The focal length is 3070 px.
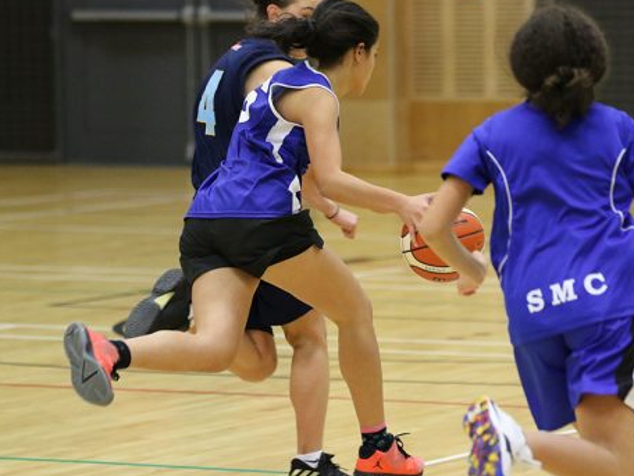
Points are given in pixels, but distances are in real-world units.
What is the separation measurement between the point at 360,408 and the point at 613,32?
19935 mm

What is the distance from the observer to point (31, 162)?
34.5 meters

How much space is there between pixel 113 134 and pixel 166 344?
24.8m

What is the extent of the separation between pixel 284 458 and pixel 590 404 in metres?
3.74

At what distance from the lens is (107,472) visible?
10.4 m

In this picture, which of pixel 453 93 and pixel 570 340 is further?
pixel 453 93

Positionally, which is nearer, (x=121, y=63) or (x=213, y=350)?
(x=213, y=350)

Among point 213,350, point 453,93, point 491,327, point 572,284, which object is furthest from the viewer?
point 453,93

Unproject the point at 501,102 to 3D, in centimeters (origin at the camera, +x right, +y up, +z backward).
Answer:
(181, 133, -3013)

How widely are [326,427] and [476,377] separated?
73.1 inches

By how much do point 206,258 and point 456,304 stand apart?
8.20 m

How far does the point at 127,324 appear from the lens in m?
9.80

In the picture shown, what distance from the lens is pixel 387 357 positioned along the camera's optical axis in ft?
47.2

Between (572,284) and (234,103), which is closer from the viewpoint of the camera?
(572,284)

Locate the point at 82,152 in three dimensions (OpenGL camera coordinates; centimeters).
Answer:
(-259, 95, -3404)

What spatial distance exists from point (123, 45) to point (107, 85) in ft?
1.74

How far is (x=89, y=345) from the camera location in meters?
8.55

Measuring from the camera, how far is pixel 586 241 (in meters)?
7.05

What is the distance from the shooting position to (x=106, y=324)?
51.9ft

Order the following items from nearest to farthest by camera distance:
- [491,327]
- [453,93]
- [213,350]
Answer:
[213,350], [491,327], [453,93]

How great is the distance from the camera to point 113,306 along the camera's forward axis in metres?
17.0

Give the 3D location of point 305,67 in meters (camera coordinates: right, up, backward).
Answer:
(-0.04, 0.51, -9.25)

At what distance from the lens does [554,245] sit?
7.06 m
